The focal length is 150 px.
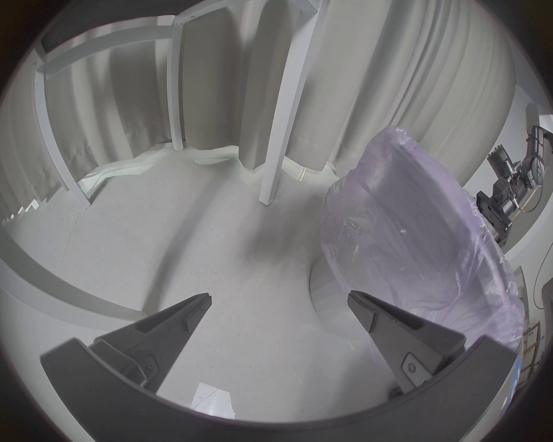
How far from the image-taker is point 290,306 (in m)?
0.22

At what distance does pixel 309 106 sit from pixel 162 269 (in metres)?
0.49

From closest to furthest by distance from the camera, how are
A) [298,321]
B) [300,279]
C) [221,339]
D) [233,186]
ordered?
[221,339], [298,321], [300,279], [233,186]

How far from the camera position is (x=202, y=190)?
1.092ft

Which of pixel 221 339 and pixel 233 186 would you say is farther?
pixel 233 186

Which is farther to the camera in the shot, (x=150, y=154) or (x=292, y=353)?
(x=150, y=154)

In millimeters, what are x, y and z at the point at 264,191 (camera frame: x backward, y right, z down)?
(-315, -25, -65)

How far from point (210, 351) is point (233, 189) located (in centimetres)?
33.2

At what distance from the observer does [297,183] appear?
0.43 metres

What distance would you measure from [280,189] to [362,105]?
1.134ft

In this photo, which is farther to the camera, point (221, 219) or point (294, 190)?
point (294, 190)

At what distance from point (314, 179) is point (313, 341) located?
0.43m

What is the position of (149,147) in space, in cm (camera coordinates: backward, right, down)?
(-34.7, -39.6, -23.1)

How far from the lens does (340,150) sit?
443mm

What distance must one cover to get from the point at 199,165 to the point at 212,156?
6.1cm

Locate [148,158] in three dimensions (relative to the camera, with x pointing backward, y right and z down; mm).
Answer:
(-364, -413, -204)

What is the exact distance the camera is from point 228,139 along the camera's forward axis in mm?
411

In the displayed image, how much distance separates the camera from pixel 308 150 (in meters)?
0.41

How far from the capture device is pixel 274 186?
314 millimetres

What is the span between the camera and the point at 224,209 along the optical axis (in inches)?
12.37

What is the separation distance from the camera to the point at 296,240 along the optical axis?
12.00 inches

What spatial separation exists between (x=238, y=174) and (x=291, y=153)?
178 millimetres

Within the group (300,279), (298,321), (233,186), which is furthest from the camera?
(233,186)
